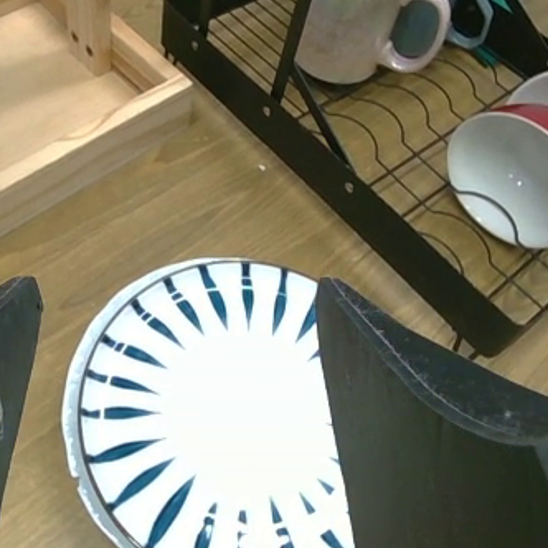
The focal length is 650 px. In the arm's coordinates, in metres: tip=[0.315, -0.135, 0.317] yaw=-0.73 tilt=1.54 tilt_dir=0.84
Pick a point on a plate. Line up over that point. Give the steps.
Plate: at (208, 461)
Spot straight below the gripper: (152, 535)
Offset right in the image ≈ 0.031 m
Offset up in the image ≈ 0.042 m
Image right, in the arm's axes = (cos(yaw), sin(yaw)) = (cos(-0.73), sin(-0.73)) = (0.745, -0.667)
Image up, in the arm's axes = (-sin(yaw), cos(yaw)) = (0.667, 0.745)
Move = offset right · image right + offset up · image up = 0.031 · (0.745, -0.667) + 0.042 · (0.667, 0.745) = (0.051, 0.011) m
New position = tip + move = (0.315, -0.135) + (0.051, 0.011) = (0.366, -0.124) m
Length of the move = √(0.051² + 0.011²) = 0.052 m
Lined up before moving (within 0.02 m)? 0.052 ≥ 0.02, so no
